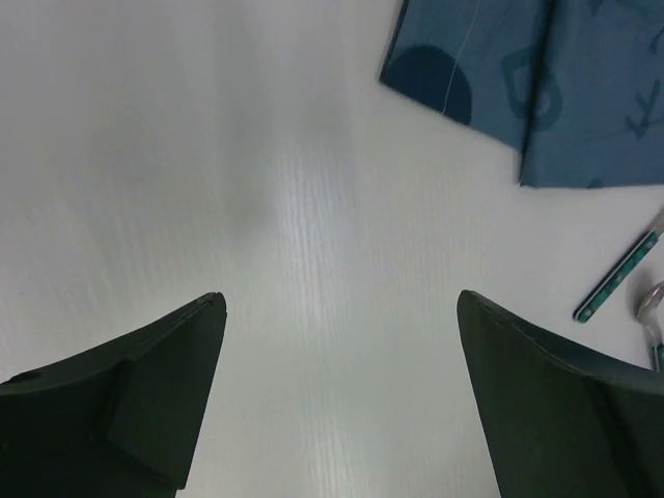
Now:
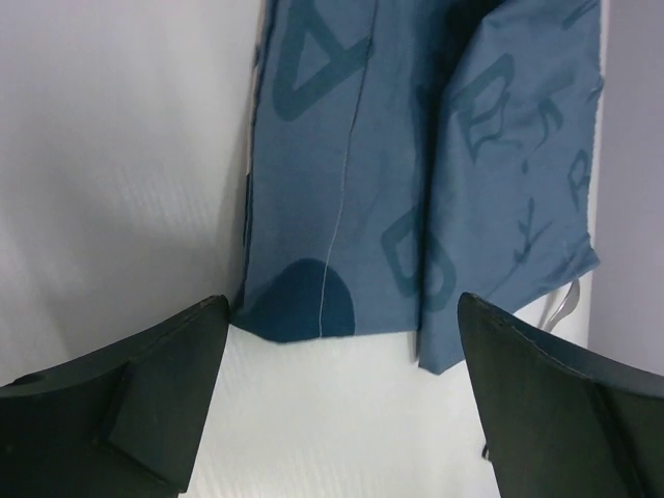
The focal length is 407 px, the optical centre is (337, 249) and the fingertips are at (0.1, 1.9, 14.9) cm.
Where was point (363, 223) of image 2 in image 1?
[489, 40]
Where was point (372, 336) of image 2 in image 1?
[485, 136]
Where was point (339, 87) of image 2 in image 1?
out of view
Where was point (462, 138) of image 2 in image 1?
out of view
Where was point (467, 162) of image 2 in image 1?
[585, 7]
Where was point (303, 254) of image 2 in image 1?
[437, 44]
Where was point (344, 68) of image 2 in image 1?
out of view
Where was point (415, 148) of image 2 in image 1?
out of view
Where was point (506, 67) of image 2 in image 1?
out of view
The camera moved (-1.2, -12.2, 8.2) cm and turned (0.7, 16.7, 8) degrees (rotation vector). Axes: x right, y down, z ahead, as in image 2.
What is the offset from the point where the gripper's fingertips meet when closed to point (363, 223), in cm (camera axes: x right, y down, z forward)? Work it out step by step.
Match in image 1: (489, 40)
Lens distortion: small
With the camera's turn undone = (489, 40) rotated by (-0.7, -16.7, -8) degrees = (336, 47)
Shift in y = 47 - 223 = -176 px
Pixels from centre = 47 - 249 = -202 px
Depth = (focal length · move down - pixels from centre · move ahead) / shift = (407 · (-12.2) - (-202) · 8.2) / (-176) = (-4965.4 - (-1656.4)) / (-176) = -3309 / (-176) = 18.8 cm
Right of the camera = (x - centre x) · depth / focal length = (363 - 337) · 18.8 / 407 = 1.2 cm
Down from the camera = (y - centre y) · depth / focal length = (223 - 249) · 18.8 / 407 = -1.2 cm
Offset = (right, down, depth) - fingertips = (1.2, -1.2, 18.8) - (0.1, 1.9, 14.9) = (1.1, -3.1, 3.9) cm
Between the fingers? no
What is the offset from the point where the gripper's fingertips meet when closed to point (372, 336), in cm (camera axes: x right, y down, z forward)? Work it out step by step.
Match in image 1: (485, 136)
Lens distortion: small
With the camera's turn undone = (485, 136) rotated by (-0.7, -16.7, -8) degrees = (345, 137)
Shift in y = 137 - 336 = -199 px
Pixels from centre = 137 - 249 = -112 px
Depth = (focal length · move down - pixels from centre · move ahead) / shift = (407 · (-12.2) - (-112) · 8.2) / (-199) = (-4965.4 - (-918.4)) / (-199) = -4047 / (-199) = 20.3 cm
Right of the camera = (x - centre x) · depth / focal length = (372 - 337) · 20.3 / 407 = 1.7 cm
Down from the camera = (y - centre y) · depth / focal length = (336 - 249) · 20.3 / 407 = 4.3 cm
Offset = (right, down, depth) - fingertips = (1.7, 4.3, 20.3) - (0.1, 1.9, 14.9) = (1.6, 2.4, 5.4) cm
Between the fingers? no
